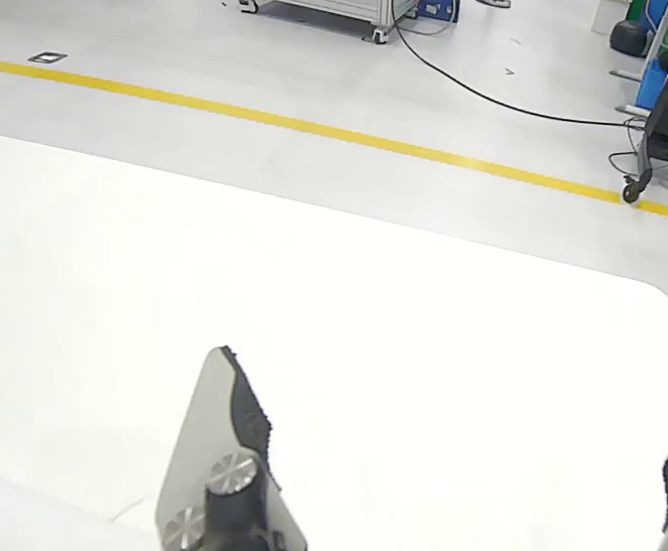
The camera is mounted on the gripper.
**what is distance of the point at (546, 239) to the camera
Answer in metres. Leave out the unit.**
1.60

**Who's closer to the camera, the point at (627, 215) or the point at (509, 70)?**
point at (627, 215)

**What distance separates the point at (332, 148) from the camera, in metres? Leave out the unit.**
2.03

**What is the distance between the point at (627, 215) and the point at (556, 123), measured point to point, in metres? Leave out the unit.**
0.82

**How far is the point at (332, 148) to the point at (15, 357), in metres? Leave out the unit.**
1.79

